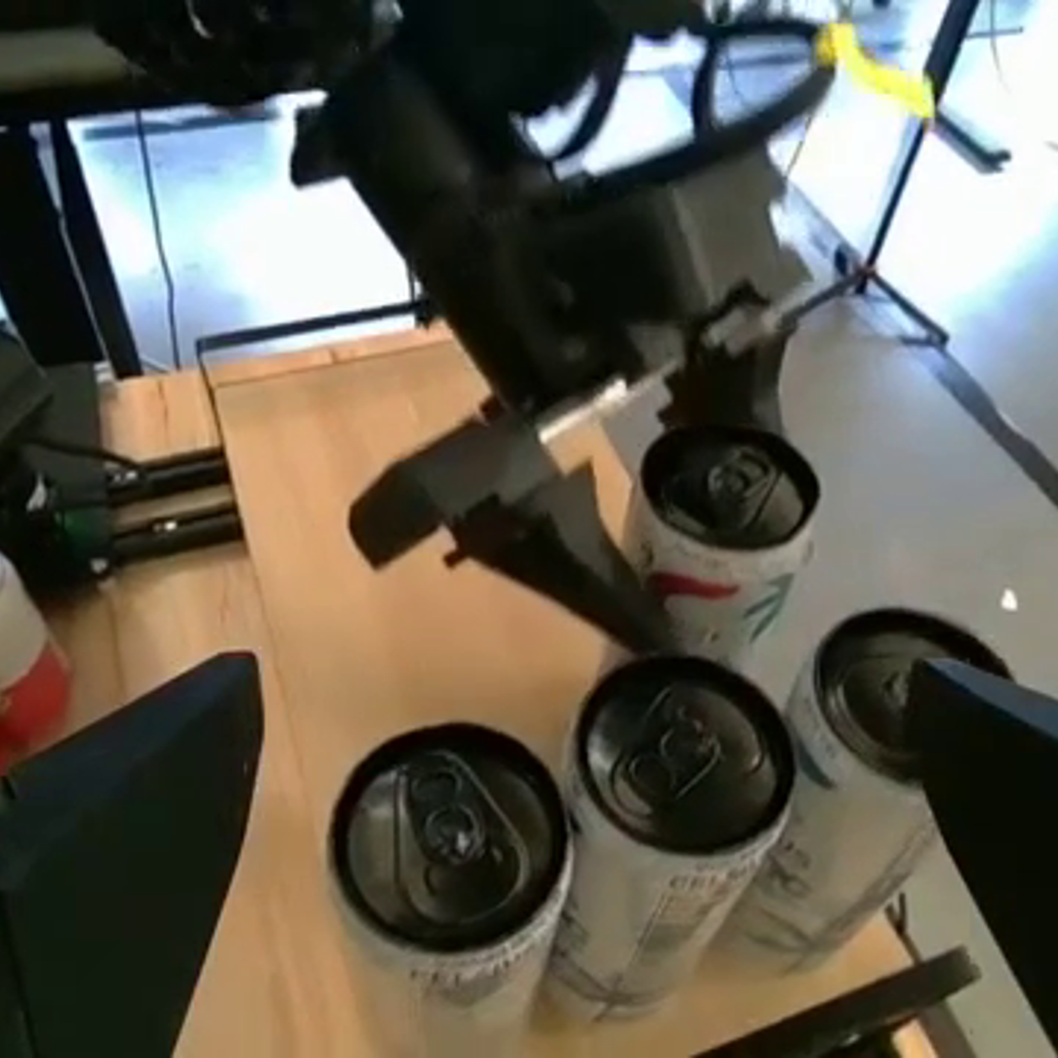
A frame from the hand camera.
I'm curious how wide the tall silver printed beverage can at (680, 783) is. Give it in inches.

1.8 inches

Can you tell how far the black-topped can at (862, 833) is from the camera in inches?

9.5 inches

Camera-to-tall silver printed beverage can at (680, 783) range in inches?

8.9 inches

